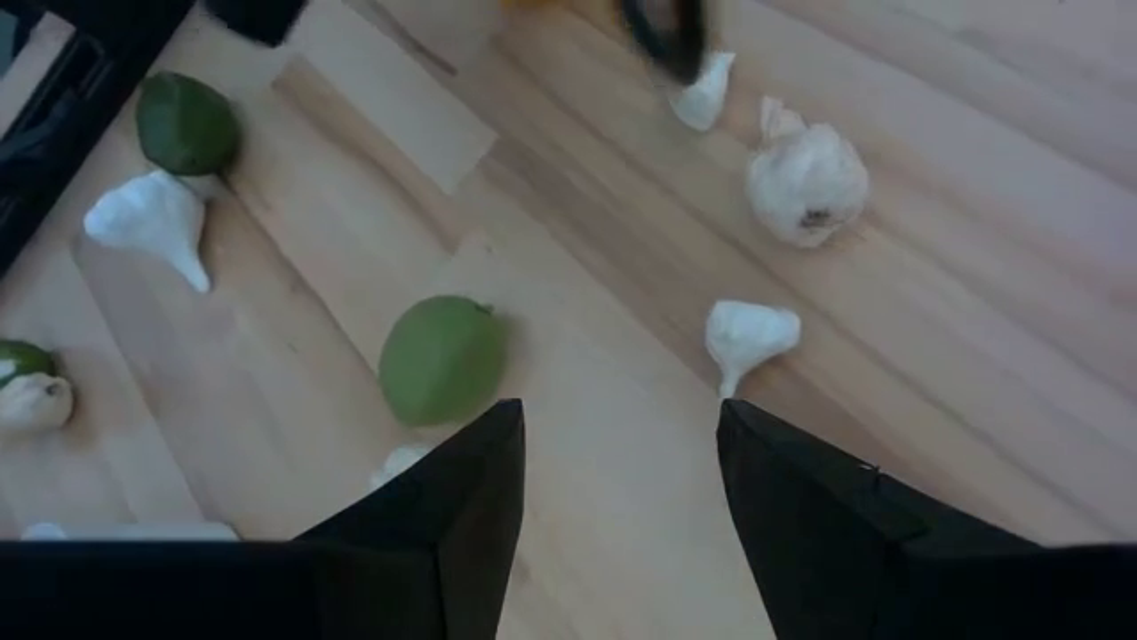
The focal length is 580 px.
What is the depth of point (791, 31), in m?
0.248
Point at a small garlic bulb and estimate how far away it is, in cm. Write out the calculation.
Pixel: (148, 216)
Edge pixels: (147, 252), (181, 183)
Apparent size = sqrt((181 - 147)^2 + (252 - 183)^2) = 77 px
Real size ≈ 4.6 cm
Distance from the camera = focal length * real size / apparent size = 580 * 4.6 / 77 = 34.6 cm
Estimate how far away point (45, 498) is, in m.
0.387
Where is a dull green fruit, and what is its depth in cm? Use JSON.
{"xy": [25, 361], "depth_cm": 38.2}
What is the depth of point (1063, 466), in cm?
18.6
